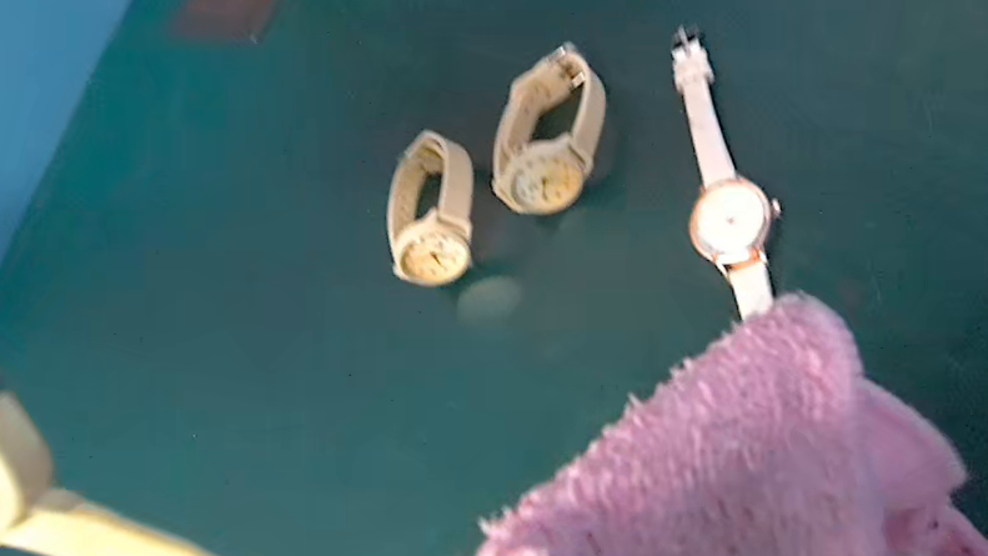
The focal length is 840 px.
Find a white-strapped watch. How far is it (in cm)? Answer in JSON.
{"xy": [536, 171], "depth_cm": 34.7}
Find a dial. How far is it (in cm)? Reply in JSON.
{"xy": [736, 213], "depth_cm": 30.2}
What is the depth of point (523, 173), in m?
0.347
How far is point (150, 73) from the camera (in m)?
0.702
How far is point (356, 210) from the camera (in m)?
0.450
